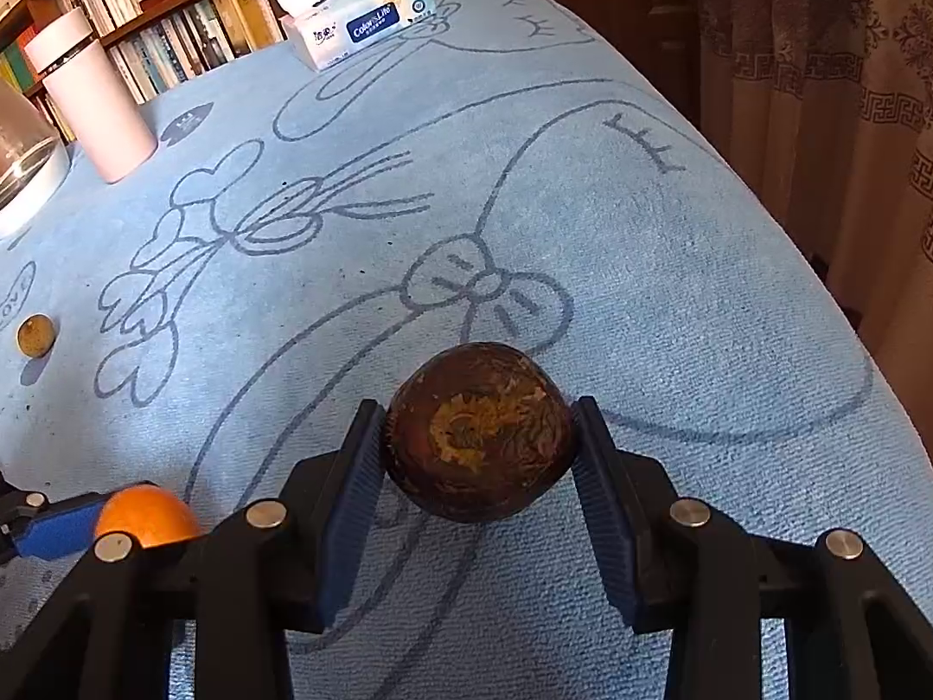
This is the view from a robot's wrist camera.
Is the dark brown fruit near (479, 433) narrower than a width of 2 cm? nope
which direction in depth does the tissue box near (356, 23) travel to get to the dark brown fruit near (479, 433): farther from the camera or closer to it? closer
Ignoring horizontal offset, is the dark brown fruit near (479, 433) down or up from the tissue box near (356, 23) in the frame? down
